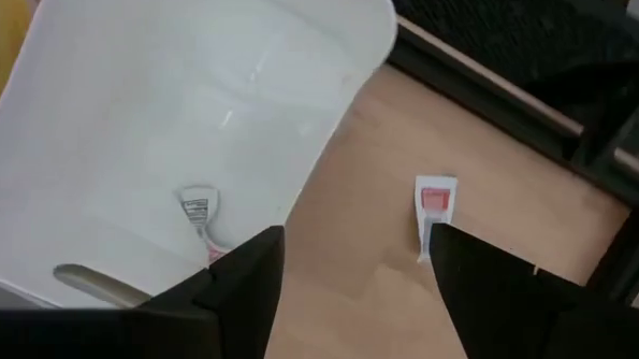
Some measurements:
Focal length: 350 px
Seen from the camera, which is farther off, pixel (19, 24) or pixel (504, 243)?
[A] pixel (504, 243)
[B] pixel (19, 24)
A
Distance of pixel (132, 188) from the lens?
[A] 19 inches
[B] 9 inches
B
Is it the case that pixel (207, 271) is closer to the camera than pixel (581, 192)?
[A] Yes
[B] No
A
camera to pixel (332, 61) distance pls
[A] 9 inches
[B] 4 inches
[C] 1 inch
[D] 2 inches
A
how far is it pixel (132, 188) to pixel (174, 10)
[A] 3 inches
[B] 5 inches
B
